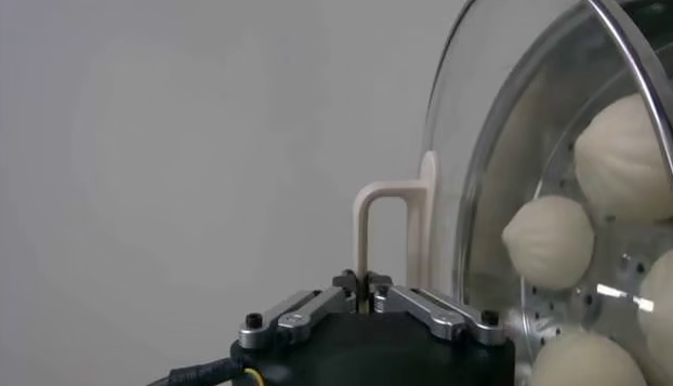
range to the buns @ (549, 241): 264 mm
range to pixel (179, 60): 564 mm
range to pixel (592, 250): 259 mm
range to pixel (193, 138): 574 mm
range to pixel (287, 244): 574 mm
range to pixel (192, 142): 575 mm
